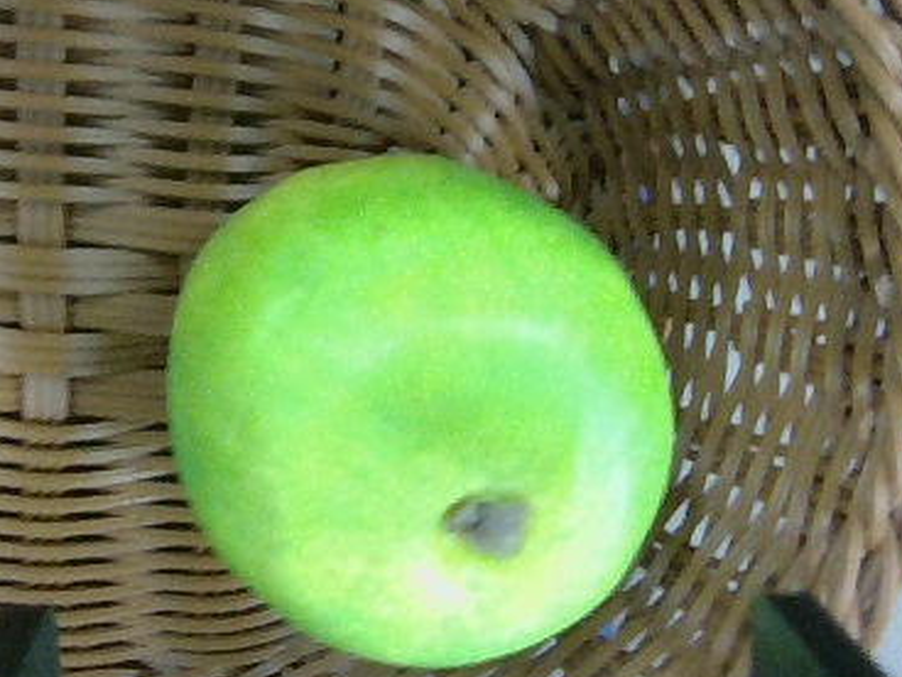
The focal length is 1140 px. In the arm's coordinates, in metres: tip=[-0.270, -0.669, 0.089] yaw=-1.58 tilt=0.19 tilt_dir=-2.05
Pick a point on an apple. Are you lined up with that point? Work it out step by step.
Apple: pixel (420, 405)
Spot straight below the gripper: (385, 599)
Offset right in the picture: about 0.006 m
Offset up in the picture: about 0.029 m
Picture right, in the arm's axes = (cos(yaw), sin(yaw)) = (cos(-1.58), sin(-1.58)) = (-0.009, -1.000)
Picture up, in the arm's axes = (-sin(yaw), cos(yaw)) = (1.000, -0.009)
Move = offset right * picture right + offset up * picture up = 0.006 * (-0.009, -1.000) + 0.029 * (1.000, -0.009) = (0.029, -0.006) m
Goal = tip + move = (-0.270, -0.669) + (0.029, -0.006) = (-0.241, -0.675) m
Distance to move = sqrt(0.029^2 + (-0.006)^2) = 0.030 m
Lined up (within 0.02 m)? 0.030 >= 0.02, so no
